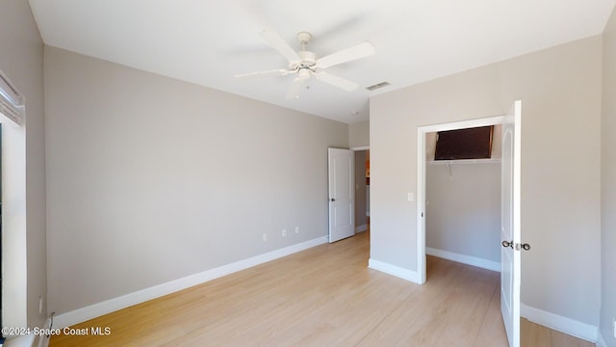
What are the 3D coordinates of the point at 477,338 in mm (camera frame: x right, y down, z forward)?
(1504, 1461, 2137)

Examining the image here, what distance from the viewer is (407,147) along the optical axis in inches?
130

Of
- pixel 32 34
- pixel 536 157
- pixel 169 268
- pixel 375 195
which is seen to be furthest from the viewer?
pixel 375 195

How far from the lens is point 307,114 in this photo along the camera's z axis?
4.68 m

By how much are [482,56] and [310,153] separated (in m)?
2.98

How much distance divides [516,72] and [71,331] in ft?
16.6

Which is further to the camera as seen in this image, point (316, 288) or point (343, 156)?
point (343, 156)

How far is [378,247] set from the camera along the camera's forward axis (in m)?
3.64

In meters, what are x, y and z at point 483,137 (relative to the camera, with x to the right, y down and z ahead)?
(2.67, -0.55, 3.67)

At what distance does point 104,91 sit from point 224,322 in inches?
106

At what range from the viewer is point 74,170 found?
2.38 meters

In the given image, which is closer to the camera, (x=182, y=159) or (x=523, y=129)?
(x=523, y=129)

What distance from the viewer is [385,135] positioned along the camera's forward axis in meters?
3.54

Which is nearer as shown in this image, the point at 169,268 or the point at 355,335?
the point at 355,335

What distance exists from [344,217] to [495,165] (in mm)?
2870

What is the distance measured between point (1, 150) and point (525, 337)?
4315mm

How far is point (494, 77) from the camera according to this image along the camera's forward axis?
2.64 meters

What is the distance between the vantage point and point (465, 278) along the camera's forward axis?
3.33m

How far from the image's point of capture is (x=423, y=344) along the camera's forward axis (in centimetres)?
209

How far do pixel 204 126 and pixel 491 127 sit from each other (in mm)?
4219

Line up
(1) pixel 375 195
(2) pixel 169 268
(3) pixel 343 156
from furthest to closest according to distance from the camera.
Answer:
(3) pixel 343 156, (1) pixel 375 195, (2) pixel 169 268

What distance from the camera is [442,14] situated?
6.02ft

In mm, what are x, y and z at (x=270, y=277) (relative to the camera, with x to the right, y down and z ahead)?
(-528, 1473, 3438)
